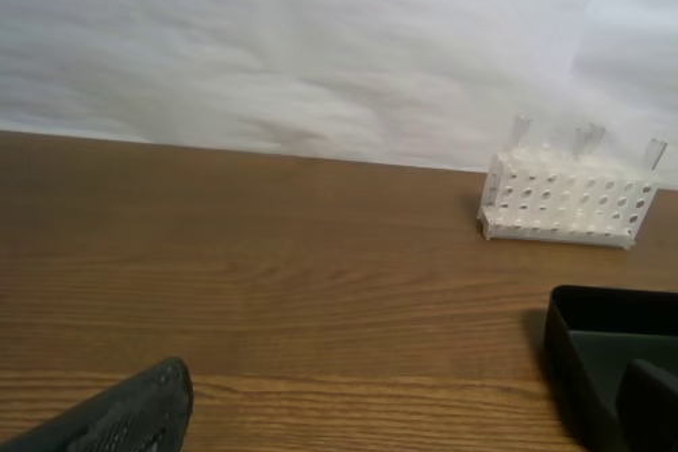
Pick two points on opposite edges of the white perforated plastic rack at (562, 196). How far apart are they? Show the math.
Real size ≈ 18.3 cm
Opposite edges: (488, 177), (655, 191)
Size in pixels = √((655 - 488)² + (191 - 177)²) = 168 px
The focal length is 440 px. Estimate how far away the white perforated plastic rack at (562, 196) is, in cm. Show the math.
Depth = focal length × real size / size in pixels = 440 × 18.3 / 168 = 47.9 cm
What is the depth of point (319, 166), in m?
0.600
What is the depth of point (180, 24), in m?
0.530
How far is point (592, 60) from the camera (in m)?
0.581
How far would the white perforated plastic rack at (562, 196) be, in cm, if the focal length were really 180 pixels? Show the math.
Depth = focal length × real size / size in pixels = 180 × 18.3 / 168 = 19.6 cm
